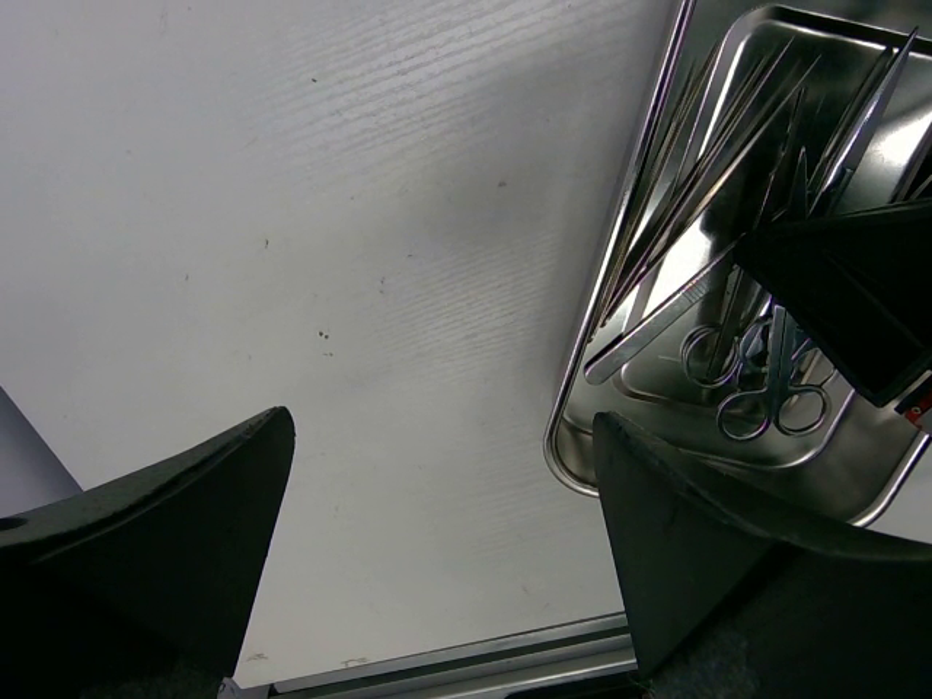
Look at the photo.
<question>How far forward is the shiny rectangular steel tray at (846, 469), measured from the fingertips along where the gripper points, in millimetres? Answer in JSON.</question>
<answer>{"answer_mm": 52}</answer>
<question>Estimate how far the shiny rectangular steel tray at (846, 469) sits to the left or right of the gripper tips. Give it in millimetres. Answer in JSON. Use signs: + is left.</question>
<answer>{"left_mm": -189}</answer>
